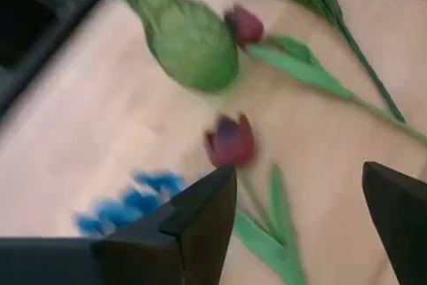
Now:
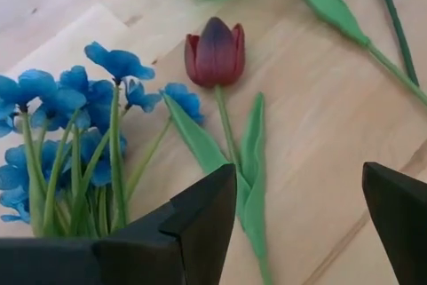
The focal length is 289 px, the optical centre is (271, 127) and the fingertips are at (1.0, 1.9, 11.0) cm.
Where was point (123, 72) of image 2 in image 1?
[163, 183]
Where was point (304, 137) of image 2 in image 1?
[318, 191]
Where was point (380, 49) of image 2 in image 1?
[363, 98]
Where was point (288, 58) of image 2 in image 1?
[289, 126]
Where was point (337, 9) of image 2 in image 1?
[318, 75]
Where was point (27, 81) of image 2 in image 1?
[103, 212]
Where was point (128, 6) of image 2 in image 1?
[154, 117]
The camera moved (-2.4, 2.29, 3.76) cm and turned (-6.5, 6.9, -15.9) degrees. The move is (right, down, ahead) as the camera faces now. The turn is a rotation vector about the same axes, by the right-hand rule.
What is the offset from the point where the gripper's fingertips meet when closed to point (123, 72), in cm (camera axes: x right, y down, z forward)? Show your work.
Same point in image 1: (163, 183)
Lens distortion: small
Without the rotation = (163, 183) rotated by (6.5, -6.9, 15.9) degrees = (116, 114)
Shift in y = 114 - 72 = 42 px
Pixels from centre = 114 - 127 = -13 px
Depth = (focal length * move down - pixels from centre * move ahead) / shift = (289 * 2.29 - (-13) * 3.76) / 42 = (661.81 - (-48.88)) / 42 = 710.69 / 42 = 16.9 cm
Right of the camera = (x - centre x) * depth / focal length = (123 - 271) * 16.9 / 289 = -8.7 cm
Down from the camera = (y - centre y) * depth / focal length = (72 - 127) * 16.9 / 289 = -3.2 cm
Offset = (right, down, depth) - fingertips = (-8.7, -3.2, 16.9) - (1.0, 1.9, 11.0) = (-9.7, -5.1, 5.9) cm
Between the fingers? no
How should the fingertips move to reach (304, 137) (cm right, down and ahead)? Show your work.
Same point in image 1: (318, 191)
Lens distortion: small
Without the rotation = (318, 191) rotated by (6.5, -6.9, 15.9) degrees = (268, 163)
Shift in x = 268 - 304 = -36 px
Pixels from centre = 268 - 271 = -3 px
Depth = (focal length * move right - pixels from centre * move ahead) / shift = (289 * (-2.4) - (-3) * 3.76) / (-36) = (-693.6 - (-11.28)) / (-36) = -682.32 / (-36) = 19.0 cm
Right of the camera = (x - centre x) * depth / focal length = (304 - 271) * 19.0 / 289 = 2.2 cm
Down from the camera = (y - centre y) * depth / focal length = (137 - 127) * 19.0 / 289 = 0.7 cm
Offset = (right, down, depth) - fingertips = (2.2, 0.7, 19.0) - (1.0, 1.9, 11.0) = (1.2, -1.2, 8.0) cm
Between the fingers? no
